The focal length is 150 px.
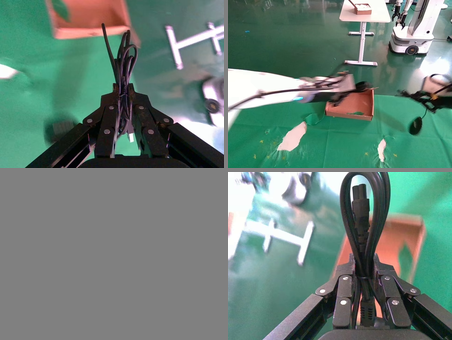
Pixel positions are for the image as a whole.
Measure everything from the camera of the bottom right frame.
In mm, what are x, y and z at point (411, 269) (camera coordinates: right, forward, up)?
(153, 311, -28)

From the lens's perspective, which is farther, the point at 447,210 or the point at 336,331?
the point at 447,210

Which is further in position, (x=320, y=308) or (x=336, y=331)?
(x=320, y=308)

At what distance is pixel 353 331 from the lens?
0.228 feet

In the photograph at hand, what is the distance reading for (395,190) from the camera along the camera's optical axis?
376 mm

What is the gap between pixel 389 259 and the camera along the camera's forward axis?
1.135 ft

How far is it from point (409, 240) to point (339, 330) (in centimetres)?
30.5

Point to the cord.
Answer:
[365, 214]

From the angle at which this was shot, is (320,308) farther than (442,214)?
No

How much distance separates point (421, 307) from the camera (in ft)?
0.292

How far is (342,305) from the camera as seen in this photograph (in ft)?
0.299

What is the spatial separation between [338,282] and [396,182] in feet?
1.203

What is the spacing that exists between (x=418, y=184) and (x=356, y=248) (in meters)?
0.308

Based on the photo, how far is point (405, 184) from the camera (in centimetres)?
36.4

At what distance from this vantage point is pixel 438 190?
311mm

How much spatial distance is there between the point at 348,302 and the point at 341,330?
2.4 cm

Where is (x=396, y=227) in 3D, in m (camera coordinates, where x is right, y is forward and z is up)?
(0.134, 0.350, 0.068)

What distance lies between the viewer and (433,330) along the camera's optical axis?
83 mm
